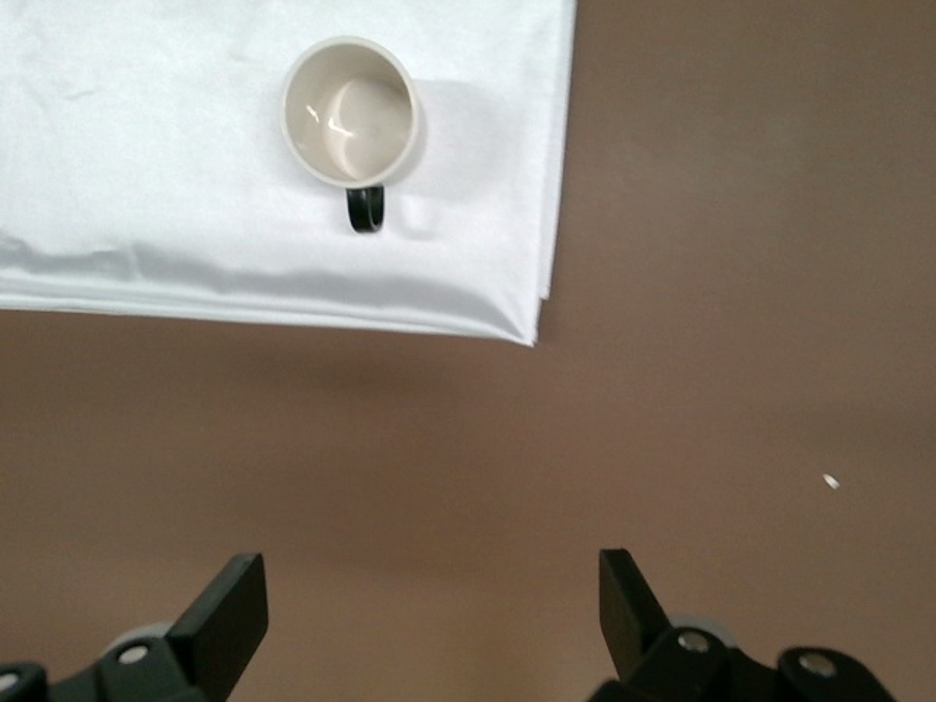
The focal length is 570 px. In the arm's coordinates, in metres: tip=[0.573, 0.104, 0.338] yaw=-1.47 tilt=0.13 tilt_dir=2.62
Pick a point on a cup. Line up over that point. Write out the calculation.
Cup: at (348, 95)
Spot straight below the gripper: (484, 337)
Error right in the image ~ -0.108 m
Error up in the image ~ 0.198 m
Image right, in the arm's axes = (cos(yaw), sin(yaw)) = (cos(-1.47), sin(-1.47)) = (0.101, -0.995)
Image up, in the arm's axes = (-sin(yaw), cos(yaw)) = (0.995, 0.101)
Move = error right * image right + error up * image up = -0.108 * (0.101, -0.995) + 0.198 * (0.995, 0.101) = (0.186, 0.127) m
Goal = tip + move = (0.573, 0.104) + (0.186, 0.127) = (0.759, 0.231) m
Length of the move = sqrt(0.186**2 + 0.127**2) = 0.225 m
Lined up before the move (within 0.02 m)? 0.225 >= 0.02, so no
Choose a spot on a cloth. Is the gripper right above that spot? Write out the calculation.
Cloth: at (157, 196)
Spot straight below the gripper: (484, 337)
Error right in the image ~ -0.274 m
Error up in the image ~ 0.122 m
Image right, in the arm's axes = (cos(yaw), sin(yaw)) = (cos(-1.47), sin(-1.47)) = (0.101, -0.995)
Image up, in the arm's axes = (-sin(yaw), cos(yaw)) = (0.995, 0.101)
Move = error right * image right + error up * image up = -0.274 * (0.101, -0.995) + 0.122 * (0.995, 0.101) = (0.094, 0.285) m
Goal = tip + move = (0.573, 0.104) + (0.094, 0.285) = (0.667, 0.389) m
Length of the move = sqrt(0.094**2 + 0.285**2) = 0.300 m
Lined up (within 0.02 m)? 0.300 >= 0.02, so no
